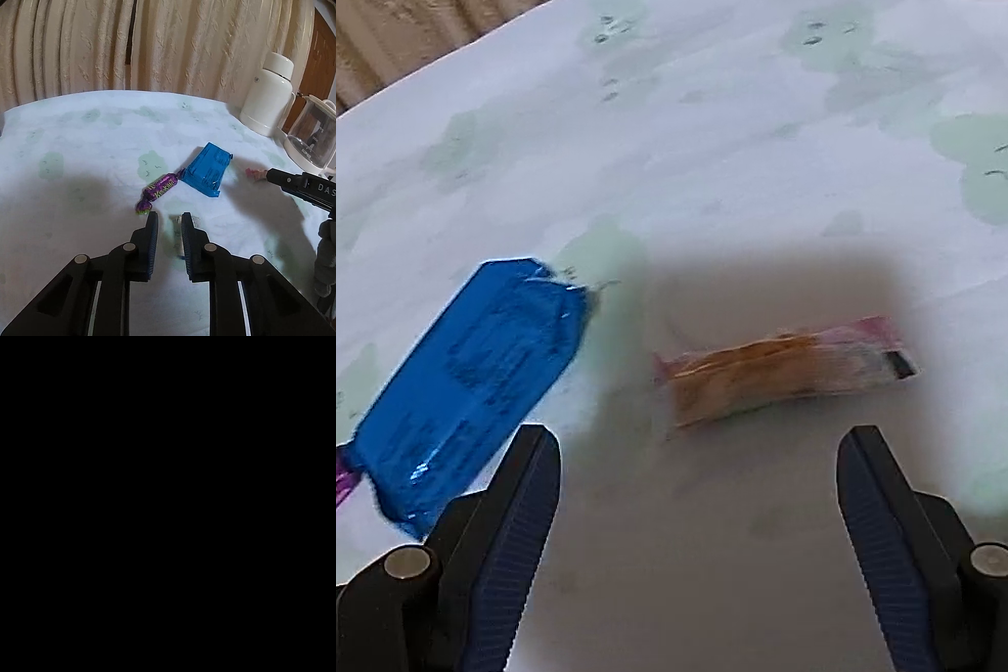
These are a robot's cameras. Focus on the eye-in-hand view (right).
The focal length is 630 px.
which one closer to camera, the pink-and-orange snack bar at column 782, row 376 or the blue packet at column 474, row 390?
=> The pink-and-orange snack bar.
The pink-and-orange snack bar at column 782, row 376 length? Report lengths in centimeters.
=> 6 centimeters.
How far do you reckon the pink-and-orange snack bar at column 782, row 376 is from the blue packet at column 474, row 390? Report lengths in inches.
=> 4 inches.
